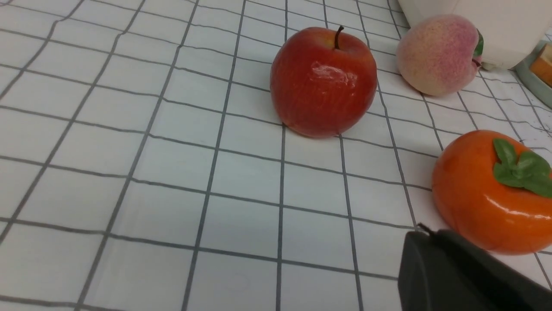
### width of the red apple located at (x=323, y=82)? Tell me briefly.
Roughly 7.4 cm.

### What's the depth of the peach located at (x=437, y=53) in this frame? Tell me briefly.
Approximately 34.7 cm.

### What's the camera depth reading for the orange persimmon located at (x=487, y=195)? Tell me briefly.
22.9 cm or so.

